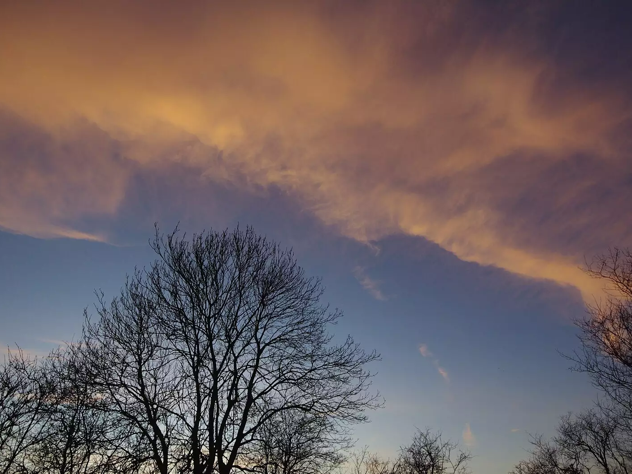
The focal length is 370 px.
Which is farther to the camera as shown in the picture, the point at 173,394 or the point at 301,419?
the point at 301,419

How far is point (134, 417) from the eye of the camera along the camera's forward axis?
923 cm

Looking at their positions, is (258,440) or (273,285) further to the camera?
(273,285)

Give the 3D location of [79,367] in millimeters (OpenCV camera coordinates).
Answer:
(-5952, 3310, 9448)

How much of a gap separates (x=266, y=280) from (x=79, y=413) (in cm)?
578

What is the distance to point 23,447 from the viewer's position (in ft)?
32.9

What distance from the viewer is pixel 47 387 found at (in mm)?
9743

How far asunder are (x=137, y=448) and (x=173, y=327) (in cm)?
293

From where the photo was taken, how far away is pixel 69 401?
30.4 feet

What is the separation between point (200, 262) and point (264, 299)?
2255 mm

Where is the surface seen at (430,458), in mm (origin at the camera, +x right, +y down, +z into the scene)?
(9729, 18981, 31482)

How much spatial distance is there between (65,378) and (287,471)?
21.4 ft

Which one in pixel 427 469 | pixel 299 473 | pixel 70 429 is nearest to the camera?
pixel 70 429

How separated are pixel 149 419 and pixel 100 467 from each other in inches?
52.4

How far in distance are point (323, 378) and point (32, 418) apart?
7.91 m

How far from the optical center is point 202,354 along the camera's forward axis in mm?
10407

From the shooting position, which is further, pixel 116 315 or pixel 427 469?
pixel 427 469

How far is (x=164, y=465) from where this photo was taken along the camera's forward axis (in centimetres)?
892

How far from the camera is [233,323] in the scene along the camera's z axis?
11.1 m

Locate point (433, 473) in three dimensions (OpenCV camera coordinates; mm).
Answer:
(9629, 19572, 30434)

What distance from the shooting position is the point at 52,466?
9.03 meters

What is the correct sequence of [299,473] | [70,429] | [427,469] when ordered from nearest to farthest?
[70,429] < [299,473] < [427,469]

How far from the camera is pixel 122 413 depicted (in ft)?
30.1
